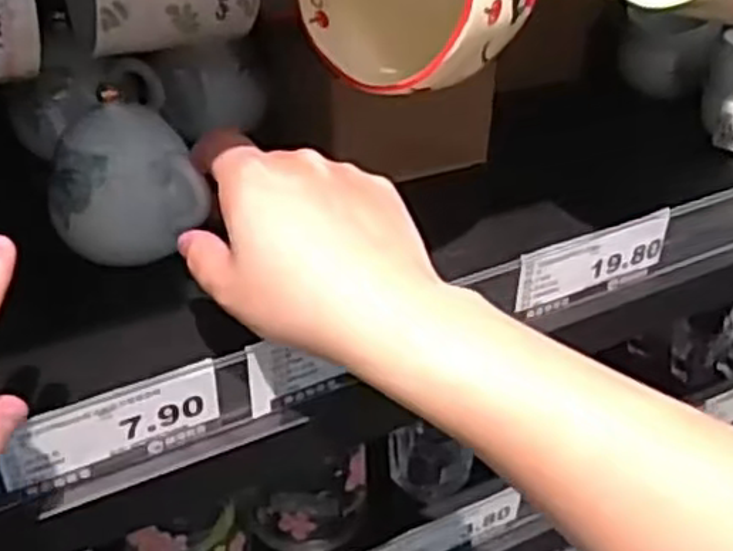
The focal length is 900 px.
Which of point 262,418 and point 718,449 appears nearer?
point 718,449

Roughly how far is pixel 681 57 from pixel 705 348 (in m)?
0.203

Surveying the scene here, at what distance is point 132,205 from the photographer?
1.475 ft

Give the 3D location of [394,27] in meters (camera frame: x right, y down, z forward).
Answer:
(0.013, -0.114, 0.422)

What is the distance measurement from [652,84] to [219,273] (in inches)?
15.45

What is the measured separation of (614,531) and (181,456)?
0.181m

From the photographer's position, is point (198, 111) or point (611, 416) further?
point (198, 111)

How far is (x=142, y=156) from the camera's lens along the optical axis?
1.466 feet

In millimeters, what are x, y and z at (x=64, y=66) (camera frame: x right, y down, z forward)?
(-178, -124, 529)

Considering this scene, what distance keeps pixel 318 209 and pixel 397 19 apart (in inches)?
4.84

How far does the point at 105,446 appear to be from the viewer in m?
0.362

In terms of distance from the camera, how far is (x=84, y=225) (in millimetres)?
446

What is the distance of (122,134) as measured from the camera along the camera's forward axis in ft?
1.457

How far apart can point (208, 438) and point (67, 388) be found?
7.1 centimetres

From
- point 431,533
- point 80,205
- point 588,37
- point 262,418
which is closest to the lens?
point 262,418

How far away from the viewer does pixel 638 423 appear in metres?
0.295

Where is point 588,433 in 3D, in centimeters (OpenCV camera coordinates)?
(7.2, 5.2, 29.7)

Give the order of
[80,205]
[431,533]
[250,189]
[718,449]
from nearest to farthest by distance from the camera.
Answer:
[718,449] → [250,189] → [80,205] → [431,533]

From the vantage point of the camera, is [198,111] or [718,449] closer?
[718,449]

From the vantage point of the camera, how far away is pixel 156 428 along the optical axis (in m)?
0.371

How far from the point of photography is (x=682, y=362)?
0.660 meters

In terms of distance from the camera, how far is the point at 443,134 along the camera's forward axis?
0.539 m

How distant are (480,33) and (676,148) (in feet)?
1.074
